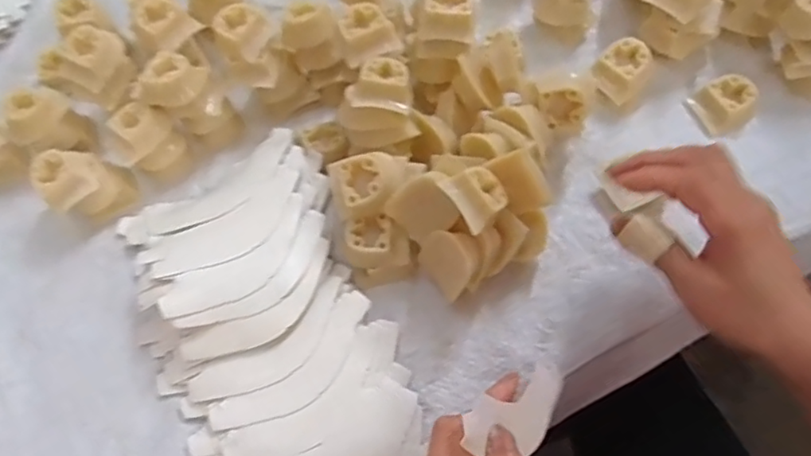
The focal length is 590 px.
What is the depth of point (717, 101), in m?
0.425
